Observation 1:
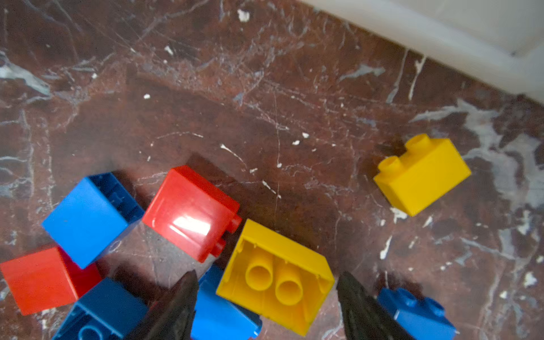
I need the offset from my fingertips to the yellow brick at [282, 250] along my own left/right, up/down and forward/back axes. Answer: 0.9 cm to the right; 1.4 cm up; 0.5 cm forward.
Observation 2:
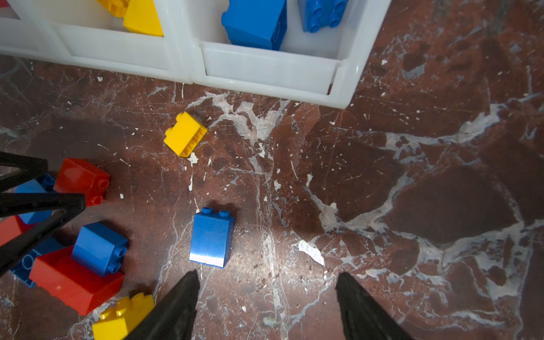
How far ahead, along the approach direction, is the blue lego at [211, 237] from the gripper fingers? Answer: 6.0 cm.
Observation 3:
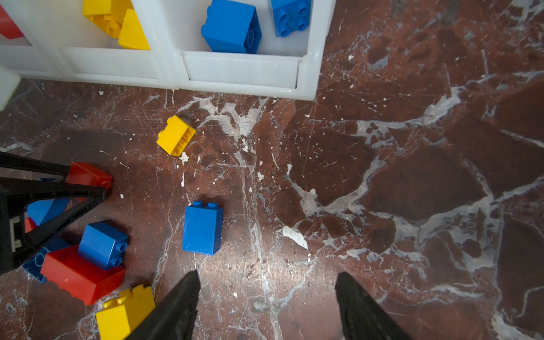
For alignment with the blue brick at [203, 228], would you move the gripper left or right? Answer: Left.
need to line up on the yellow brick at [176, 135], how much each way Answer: 8.3 cm to the left; 3.3 cm up.
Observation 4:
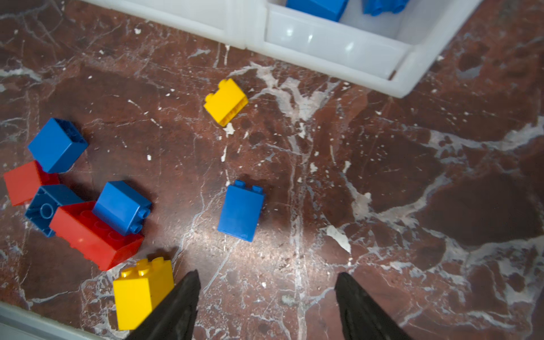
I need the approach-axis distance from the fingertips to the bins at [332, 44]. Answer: 8.6 cm.
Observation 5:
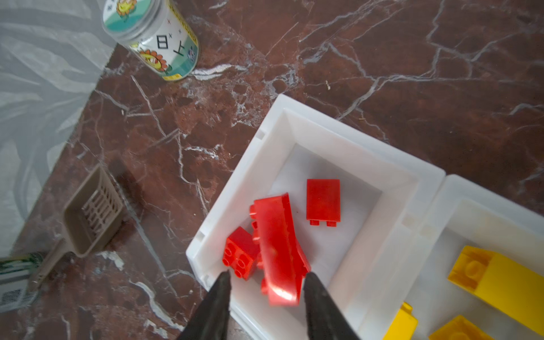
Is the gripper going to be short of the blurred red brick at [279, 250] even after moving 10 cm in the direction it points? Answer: No.
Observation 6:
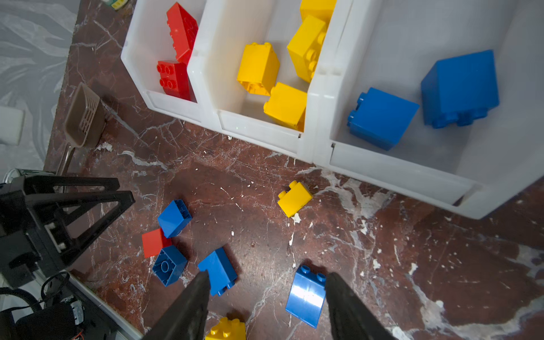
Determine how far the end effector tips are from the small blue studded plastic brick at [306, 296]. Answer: 11.8 cm.
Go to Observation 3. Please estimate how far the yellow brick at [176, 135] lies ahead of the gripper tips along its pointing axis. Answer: 11.8 cm.
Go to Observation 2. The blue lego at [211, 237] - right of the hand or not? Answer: No.
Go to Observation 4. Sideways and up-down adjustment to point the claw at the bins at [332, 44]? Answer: 4.6 cm to the right; 10.1 cm up.
